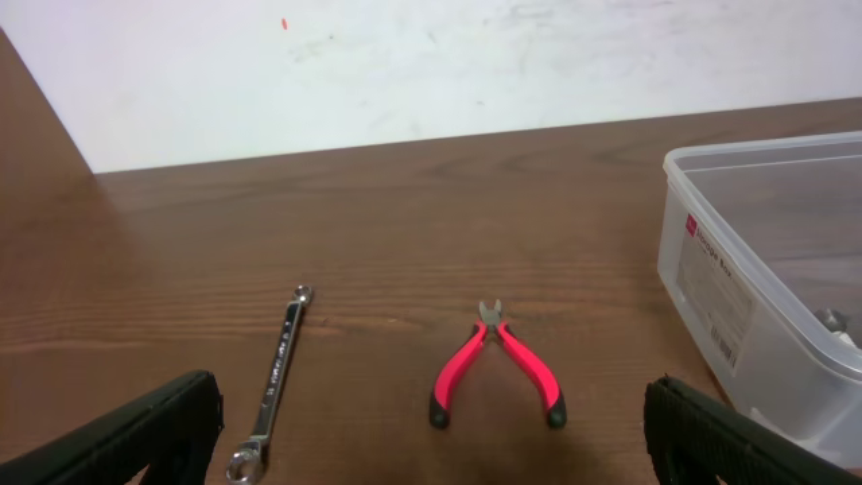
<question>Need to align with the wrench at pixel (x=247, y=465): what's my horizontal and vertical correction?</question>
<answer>Left by 10.8 centimetres, down by 15.3 centimetres</answer>
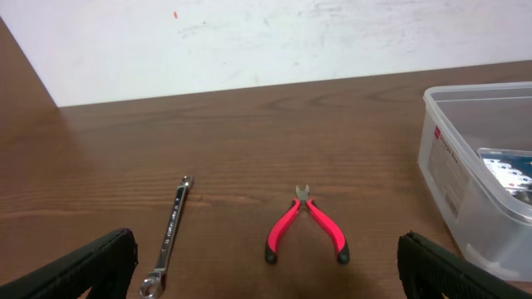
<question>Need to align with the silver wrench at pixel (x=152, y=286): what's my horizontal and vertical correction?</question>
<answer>Left by 10.6 centimetres, down by 15.2 centimetres</answer>
